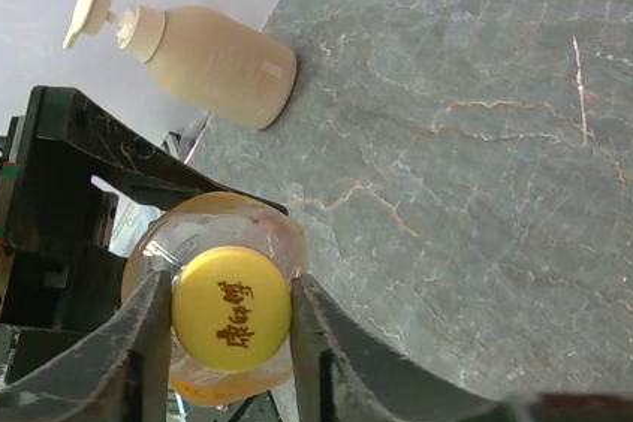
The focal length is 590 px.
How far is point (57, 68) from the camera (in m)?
0.694
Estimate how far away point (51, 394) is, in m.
0.077
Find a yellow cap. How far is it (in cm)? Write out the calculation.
Pixel: (231, 295)
Edges: (231, 246), (231, 371)
Size in pixels = 371 - 246 = 125 px
Actual size ~ 3.0 cm
Depth = focal length * actual size / size in pixels = 590 * 3.0 / 125 = 14.2 cm
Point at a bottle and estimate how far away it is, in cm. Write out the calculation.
Pixel: (210, 60)
Edges: (165, 91), (201, 7)
Size in pixels = sqrt((201 - 165)**2 + (91 - 7)**2) = 91 px
Actual size ~ 8.0 cm
Depth = focal length * actual size / size in pixels = 590 * 8.0 / 91 = 51.9 cm
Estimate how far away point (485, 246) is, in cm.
34.8
